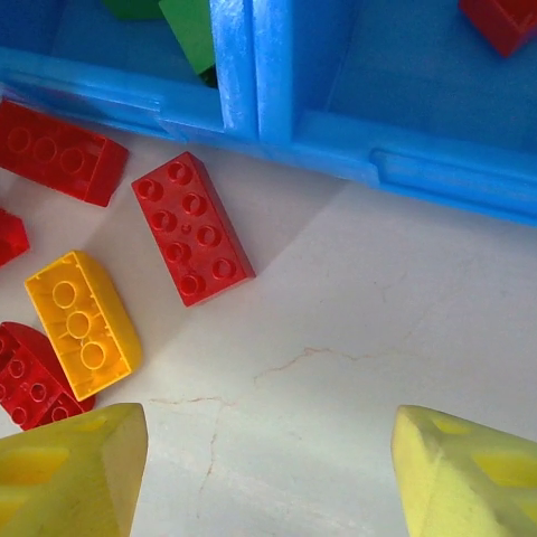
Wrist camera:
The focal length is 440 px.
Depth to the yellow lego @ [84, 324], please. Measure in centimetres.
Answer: Depth: 20.6 centimetres.
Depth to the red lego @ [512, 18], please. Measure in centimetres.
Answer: Depth: 16.4 centimetres.
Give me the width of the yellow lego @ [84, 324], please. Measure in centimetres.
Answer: Close to 3.7 centimetres.
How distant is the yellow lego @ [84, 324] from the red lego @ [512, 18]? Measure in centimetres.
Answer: The distance is about 21.9 centimetres.
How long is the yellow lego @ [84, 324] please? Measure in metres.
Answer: Probably 0.063 metres.
